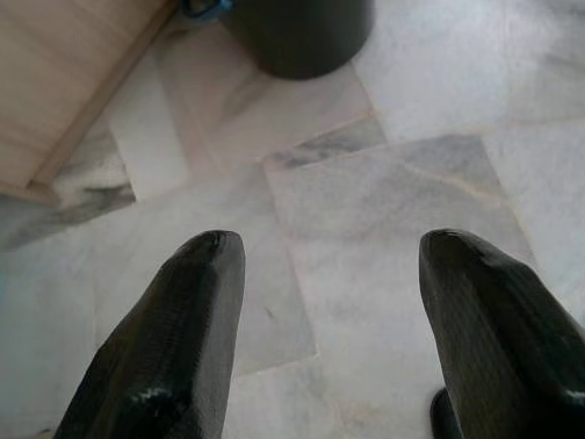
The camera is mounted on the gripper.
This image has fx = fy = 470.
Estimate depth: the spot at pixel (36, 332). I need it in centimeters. 84.3 centimeters
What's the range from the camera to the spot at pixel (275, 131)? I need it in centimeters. 78.7 centimeters
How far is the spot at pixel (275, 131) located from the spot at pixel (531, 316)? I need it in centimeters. 74.3 centimeters
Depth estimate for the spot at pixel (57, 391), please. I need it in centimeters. 82.1 centimeters
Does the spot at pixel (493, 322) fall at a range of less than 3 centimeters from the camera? no
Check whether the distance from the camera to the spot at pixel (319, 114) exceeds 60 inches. no
